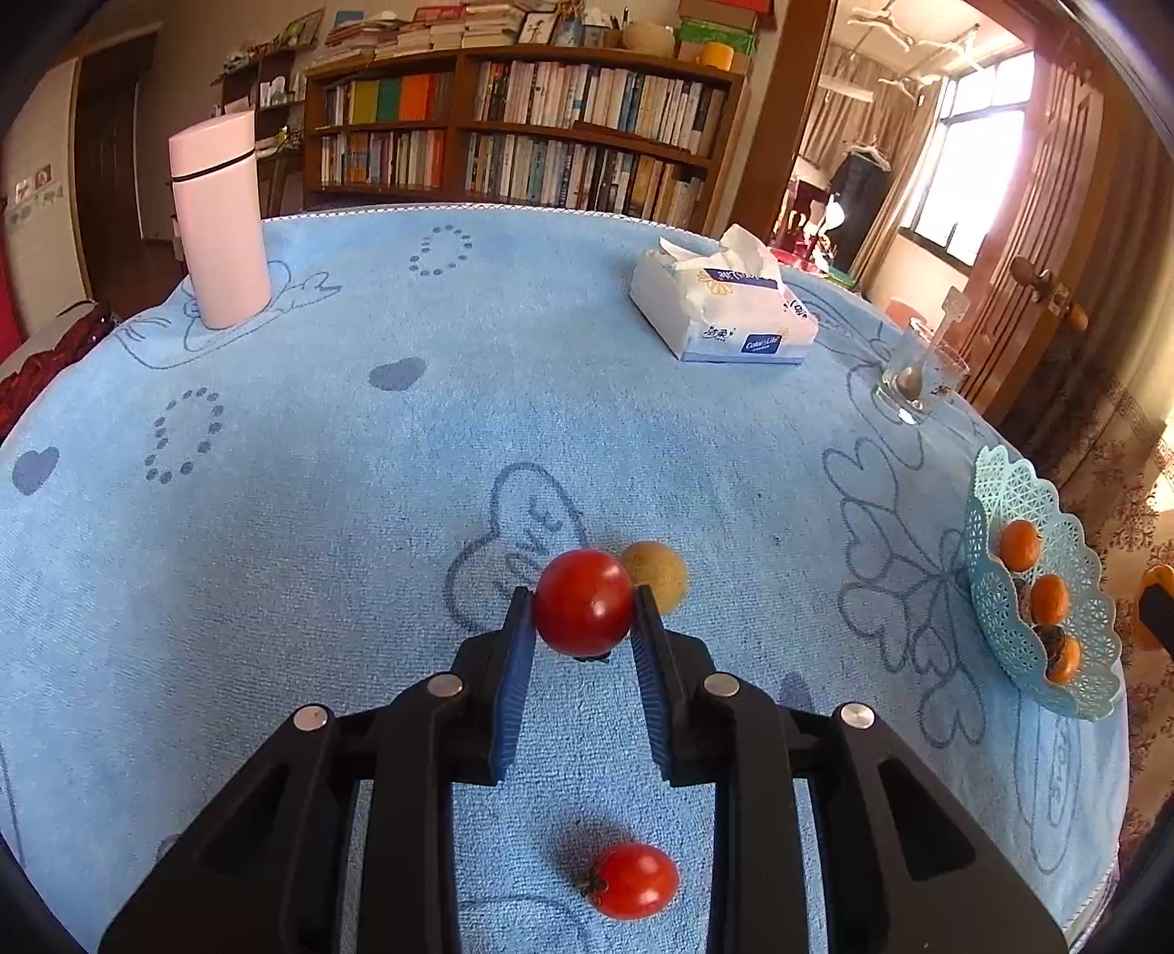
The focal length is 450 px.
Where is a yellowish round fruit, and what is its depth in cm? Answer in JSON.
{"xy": [654, 564], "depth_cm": 15.9}
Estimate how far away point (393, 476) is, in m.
0.185
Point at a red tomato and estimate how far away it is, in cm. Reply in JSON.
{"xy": [585, 597], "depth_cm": 10.9}
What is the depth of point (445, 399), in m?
0.220
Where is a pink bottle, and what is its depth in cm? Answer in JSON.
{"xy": [234, 279], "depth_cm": 22.7}
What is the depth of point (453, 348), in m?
0.251
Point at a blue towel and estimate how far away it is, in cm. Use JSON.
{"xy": [271, 514], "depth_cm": 15.7}
